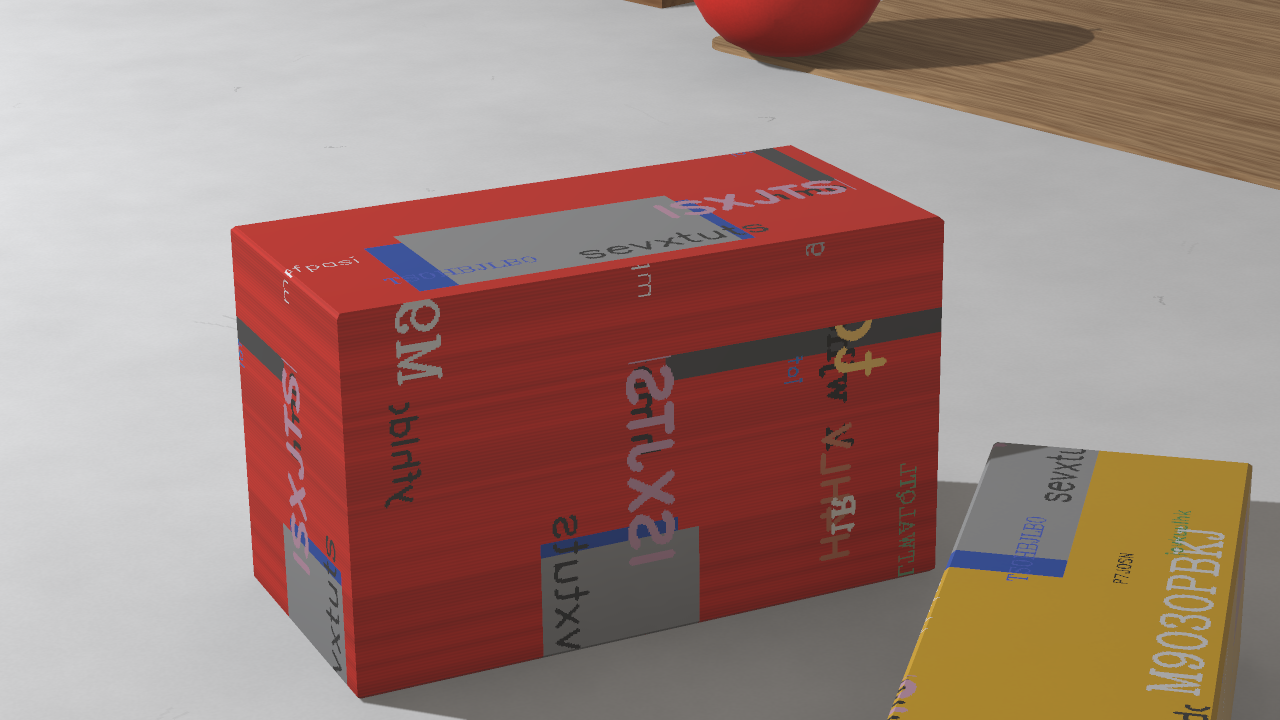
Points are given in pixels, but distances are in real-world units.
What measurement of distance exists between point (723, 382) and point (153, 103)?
44.7 cm

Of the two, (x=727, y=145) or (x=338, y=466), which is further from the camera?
(x=727, y=145)

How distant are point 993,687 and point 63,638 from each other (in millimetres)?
198

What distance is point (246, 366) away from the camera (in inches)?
20.54

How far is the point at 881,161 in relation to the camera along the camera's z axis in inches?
32.49

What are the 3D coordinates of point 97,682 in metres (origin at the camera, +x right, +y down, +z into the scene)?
(-0.101, 0.060, 0.499)

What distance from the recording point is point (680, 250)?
498 millimetres

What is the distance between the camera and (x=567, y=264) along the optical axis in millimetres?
491

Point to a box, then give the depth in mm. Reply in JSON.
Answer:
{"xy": [586, 408], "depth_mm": 493}

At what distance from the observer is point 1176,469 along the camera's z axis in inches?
19.16

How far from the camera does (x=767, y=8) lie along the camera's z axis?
35.90 inches

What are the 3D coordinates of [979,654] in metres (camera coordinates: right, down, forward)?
(0.053, 0.046, 0.417)

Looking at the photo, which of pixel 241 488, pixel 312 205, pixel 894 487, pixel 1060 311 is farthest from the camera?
pixel 312 205

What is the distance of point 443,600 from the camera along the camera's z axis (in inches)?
19.38

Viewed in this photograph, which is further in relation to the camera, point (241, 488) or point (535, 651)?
point (241, 488)

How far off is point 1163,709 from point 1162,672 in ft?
0.040

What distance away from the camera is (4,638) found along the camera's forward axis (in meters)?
0.518

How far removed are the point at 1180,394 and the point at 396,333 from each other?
0.771 ft
